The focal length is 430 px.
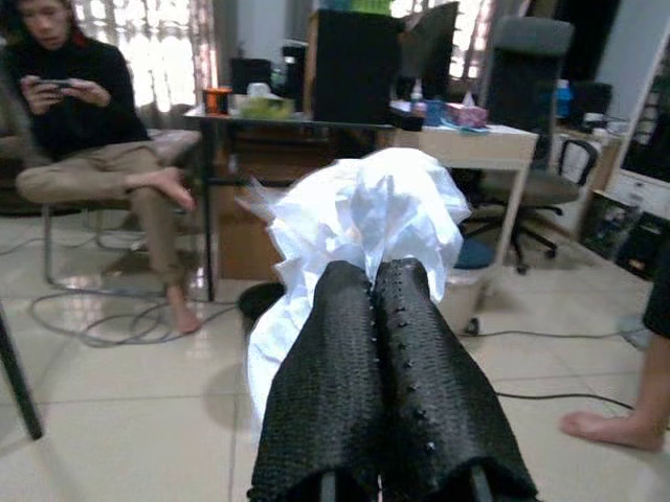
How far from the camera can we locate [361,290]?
0.254 feet

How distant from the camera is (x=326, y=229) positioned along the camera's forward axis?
0.117 metres

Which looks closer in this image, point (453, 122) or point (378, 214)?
point (378, 214)

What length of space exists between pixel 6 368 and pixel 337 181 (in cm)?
105.6

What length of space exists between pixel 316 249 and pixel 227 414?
110.0 centimetres

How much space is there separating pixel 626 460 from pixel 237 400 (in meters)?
0.997

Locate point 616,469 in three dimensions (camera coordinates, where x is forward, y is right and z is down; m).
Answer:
(1.021, 0.678, 0.537)

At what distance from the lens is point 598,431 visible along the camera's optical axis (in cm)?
107.9

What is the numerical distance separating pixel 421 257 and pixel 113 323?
152.3 cm

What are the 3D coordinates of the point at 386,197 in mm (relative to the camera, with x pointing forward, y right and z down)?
(111, 13, -13)

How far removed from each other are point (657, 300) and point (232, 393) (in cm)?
106.1

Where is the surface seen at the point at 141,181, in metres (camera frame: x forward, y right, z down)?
(1.325, -0.609, -0.207)

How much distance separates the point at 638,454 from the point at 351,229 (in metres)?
1.330

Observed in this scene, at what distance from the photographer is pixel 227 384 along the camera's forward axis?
1.190m

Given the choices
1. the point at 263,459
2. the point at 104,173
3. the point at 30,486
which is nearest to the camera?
the point at 263,459

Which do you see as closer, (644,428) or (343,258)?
(343,258)

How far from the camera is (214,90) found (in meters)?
1.295

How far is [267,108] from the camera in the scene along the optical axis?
4.419ft

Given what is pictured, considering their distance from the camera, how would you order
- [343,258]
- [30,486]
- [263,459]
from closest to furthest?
1. [263,459]
2. [343,258]
3. [30,486]

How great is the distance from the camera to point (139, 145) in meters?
1.535

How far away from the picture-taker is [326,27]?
4.125 ft

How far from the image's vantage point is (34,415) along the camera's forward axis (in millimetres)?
967

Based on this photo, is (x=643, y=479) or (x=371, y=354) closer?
(x=371, y=354)
